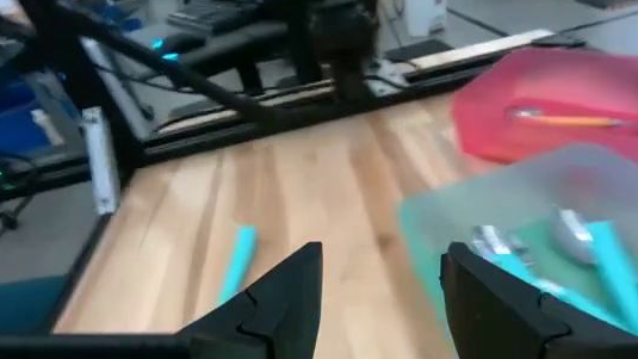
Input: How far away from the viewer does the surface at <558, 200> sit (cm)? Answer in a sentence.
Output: Looking through the camera, the surface at <558, 200> is about 33.8 cm away.
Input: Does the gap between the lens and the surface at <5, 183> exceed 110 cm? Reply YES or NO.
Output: NO
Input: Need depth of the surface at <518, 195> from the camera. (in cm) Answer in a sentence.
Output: The estimated depth of the surface at <518, 195> from the camera is 33.2 cm.
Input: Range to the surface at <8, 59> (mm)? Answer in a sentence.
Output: The distance between the lens and the surface at <8, 59> is 574 mm.
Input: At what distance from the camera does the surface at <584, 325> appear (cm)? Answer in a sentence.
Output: The camera sees the surface at <584, 325> at a depth of 5.8 cm.
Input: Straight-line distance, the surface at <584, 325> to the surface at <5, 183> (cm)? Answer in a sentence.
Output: Between the surface at <584, 325> and the surface at <5, 183>, the distance is 79.2 cm.
